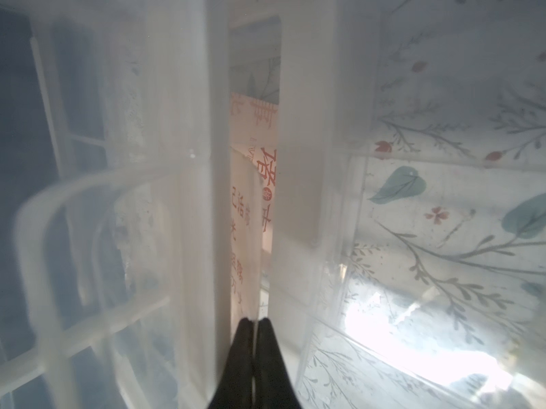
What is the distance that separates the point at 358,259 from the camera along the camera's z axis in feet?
0.60

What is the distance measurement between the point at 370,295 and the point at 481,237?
0.258 ft

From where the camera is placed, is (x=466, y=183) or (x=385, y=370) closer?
(x=466, y=183)

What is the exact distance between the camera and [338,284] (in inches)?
7.69

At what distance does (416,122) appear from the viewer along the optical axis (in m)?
0.14

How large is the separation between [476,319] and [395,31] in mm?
168

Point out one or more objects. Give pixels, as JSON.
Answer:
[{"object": "peach-pink postcard", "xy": [244, 230]}]

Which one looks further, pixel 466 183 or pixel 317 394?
pixel 317 394

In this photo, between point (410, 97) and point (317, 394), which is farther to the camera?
point (317, 394)

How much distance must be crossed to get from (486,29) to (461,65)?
0.051 feet

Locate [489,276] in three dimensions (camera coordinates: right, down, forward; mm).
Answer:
(122, 38, 140)

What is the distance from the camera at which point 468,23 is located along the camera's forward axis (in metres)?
0.12

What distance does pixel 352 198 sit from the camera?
0.570 feet

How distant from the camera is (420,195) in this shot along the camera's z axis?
151 millimetres

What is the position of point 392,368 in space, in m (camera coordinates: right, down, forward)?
(0.091, 0.118, 0.185)

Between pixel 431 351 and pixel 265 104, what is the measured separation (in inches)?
8.42

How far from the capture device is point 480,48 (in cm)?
12.3

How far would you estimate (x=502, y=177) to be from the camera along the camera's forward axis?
128 mm
